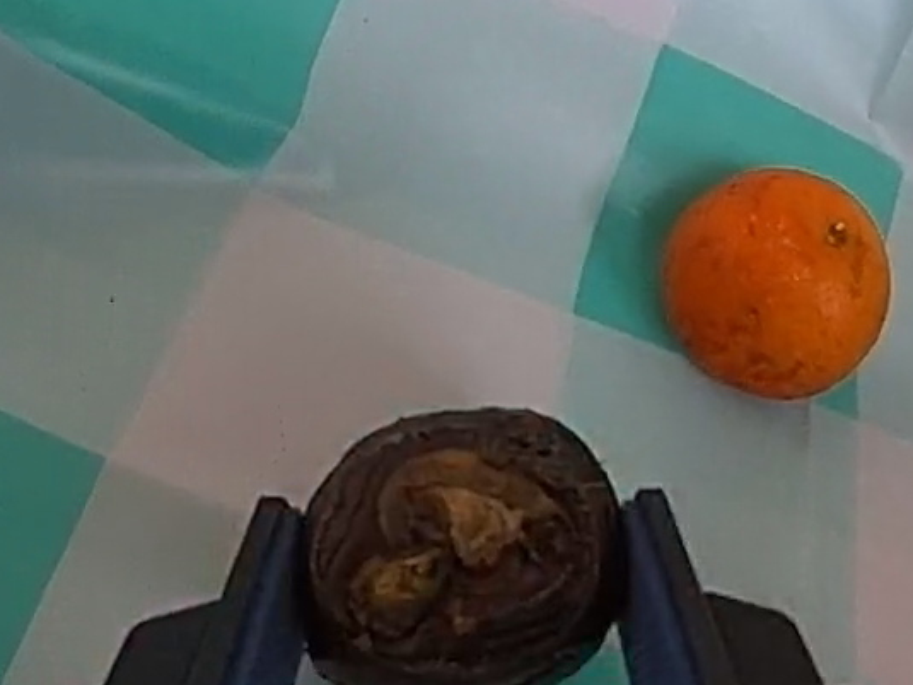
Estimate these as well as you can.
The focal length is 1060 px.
(1) I'm curious how wide the orange is.
(A) 23 mm
(B) 9 mm
(C) 37 mm
(D) 14 mm
Solution: C
(2) How far away from the viewer does the orange sit?
(A) 155 mm
(B) 228 mm
Solution: A
